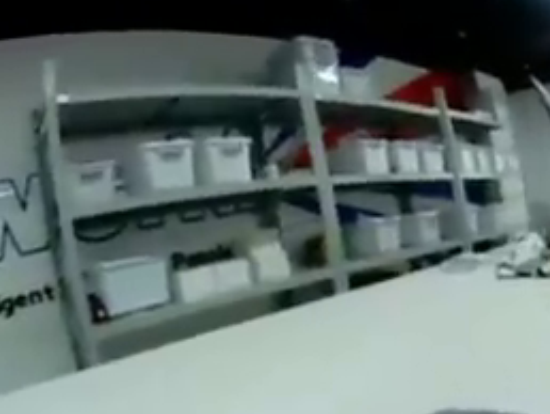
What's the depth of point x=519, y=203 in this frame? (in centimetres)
About 505.6 cm
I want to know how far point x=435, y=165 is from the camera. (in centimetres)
About 370.2 cm
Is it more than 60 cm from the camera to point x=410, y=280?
Yes
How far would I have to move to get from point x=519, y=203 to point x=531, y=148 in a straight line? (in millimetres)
About 967 mm
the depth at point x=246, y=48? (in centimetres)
About 424.2 cm
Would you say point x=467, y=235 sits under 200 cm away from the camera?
No
